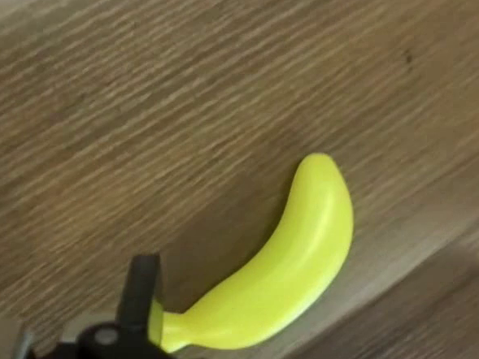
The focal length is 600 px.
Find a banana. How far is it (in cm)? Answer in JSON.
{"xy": [260, 298], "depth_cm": 23.4}
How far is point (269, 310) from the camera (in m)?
0.234
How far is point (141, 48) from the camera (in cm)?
22.0
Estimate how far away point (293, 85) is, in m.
0.240
